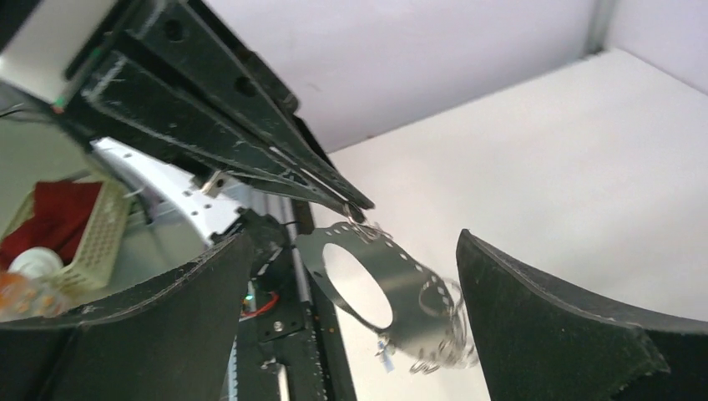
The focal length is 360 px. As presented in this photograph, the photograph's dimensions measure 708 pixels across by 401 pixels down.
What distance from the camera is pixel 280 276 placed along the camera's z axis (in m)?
0.553

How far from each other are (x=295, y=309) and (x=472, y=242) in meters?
0.437

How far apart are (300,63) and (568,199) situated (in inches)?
20.02

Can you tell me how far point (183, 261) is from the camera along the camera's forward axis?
64.8 cm

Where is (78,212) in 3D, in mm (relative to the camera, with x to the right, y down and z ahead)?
(-565, 24, 723)

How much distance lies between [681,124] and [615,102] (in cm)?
10.4

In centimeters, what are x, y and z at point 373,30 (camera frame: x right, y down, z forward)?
(3.0, -31.0, 65.5)

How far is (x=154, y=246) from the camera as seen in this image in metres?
0.692

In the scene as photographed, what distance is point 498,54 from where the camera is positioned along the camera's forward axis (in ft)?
2.472

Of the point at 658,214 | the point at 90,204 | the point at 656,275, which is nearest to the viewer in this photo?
the point at 656,275

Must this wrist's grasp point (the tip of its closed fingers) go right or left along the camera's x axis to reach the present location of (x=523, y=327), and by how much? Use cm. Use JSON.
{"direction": "right", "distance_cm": 4.3}

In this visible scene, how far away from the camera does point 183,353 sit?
8.9 cm

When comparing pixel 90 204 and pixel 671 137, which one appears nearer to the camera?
pixel 671 137

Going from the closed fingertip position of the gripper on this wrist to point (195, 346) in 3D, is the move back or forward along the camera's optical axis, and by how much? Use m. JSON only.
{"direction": "back", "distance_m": 0.054}

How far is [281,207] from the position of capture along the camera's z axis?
67.6 centimetres

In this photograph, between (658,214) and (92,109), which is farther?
(658,214)

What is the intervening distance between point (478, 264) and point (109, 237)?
0.765 m

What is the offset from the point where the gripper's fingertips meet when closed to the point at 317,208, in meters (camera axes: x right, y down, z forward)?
(-0.069, -0.003, 0.502)

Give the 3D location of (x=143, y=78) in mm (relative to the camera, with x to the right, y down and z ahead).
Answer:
(-80, -46, 134)

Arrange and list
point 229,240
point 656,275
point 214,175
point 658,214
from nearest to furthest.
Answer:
point 229,240
point 214,175
point 656,275
point 658,214

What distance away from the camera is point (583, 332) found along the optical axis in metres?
0.066

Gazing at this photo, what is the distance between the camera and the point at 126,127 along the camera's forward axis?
14.9 cm

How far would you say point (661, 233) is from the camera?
0.475 metres

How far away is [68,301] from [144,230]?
7.18 inches

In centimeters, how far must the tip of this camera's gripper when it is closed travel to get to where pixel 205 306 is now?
6.5

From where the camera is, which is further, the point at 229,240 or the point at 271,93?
the point at 271,93
